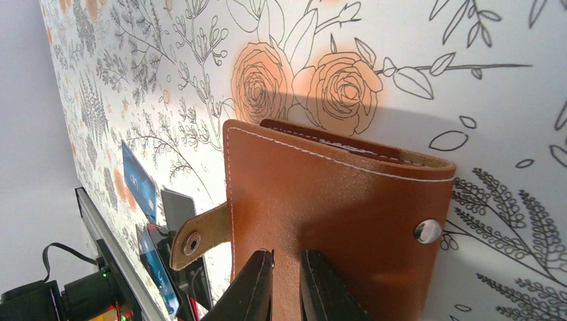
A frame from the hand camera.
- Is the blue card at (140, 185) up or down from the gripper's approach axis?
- Down
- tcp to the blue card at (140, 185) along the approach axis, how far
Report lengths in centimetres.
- 16.0 centimetres
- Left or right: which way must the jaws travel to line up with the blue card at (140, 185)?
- Left
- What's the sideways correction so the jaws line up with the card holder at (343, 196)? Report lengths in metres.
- Right by 0.014 metres
